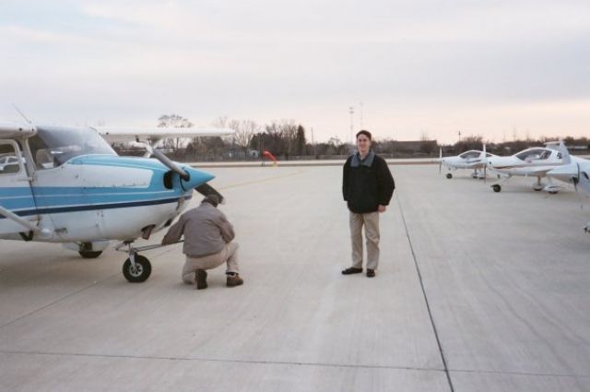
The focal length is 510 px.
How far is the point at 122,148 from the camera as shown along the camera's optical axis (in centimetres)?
1248

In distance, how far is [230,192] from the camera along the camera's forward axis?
795 inches

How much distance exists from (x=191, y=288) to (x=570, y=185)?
17.9 meters

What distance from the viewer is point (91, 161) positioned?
21.0 feet

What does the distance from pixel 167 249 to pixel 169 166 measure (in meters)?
2.91

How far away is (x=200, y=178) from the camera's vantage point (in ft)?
21.1

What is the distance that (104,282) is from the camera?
262 inches

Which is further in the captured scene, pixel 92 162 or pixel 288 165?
pixel 288 165

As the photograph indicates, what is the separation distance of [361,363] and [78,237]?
4.22 meters

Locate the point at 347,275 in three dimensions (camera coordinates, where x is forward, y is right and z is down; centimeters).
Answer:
(667, 69, 105)

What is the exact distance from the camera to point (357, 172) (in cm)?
648

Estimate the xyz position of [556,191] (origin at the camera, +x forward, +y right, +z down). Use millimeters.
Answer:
(16109, 8332, -147)

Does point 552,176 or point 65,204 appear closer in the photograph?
point 65,204

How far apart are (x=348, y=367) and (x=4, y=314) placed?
3902mm

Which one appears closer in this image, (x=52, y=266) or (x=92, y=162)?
(x=92, y=162)

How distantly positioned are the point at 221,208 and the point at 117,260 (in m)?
6.57

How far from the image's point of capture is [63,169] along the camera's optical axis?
21.0 feet

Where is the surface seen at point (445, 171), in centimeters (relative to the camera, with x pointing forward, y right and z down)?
(3428, 1023, -169)

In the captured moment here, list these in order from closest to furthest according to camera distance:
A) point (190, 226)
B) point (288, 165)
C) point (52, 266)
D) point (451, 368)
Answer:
point (451, 368) < point (190, 226) < point (52, 266) < point (288, 165)

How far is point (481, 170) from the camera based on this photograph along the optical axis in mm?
30516

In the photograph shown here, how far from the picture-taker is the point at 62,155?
650 cm

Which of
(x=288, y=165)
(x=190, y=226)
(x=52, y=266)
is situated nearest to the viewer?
(x=190, y=226)

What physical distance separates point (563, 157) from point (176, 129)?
7.68 meters
